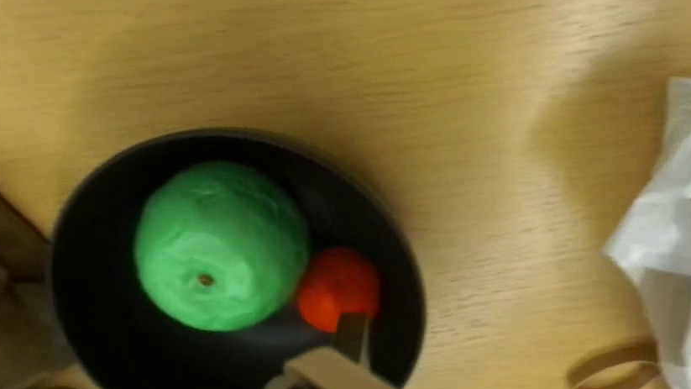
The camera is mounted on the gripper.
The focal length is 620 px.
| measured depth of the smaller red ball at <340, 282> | 29.7 cm |
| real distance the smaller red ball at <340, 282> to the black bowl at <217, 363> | 10.1 cm |
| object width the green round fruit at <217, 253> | 7.5 cm |
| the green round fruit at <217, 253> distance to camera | 26.3 cm |
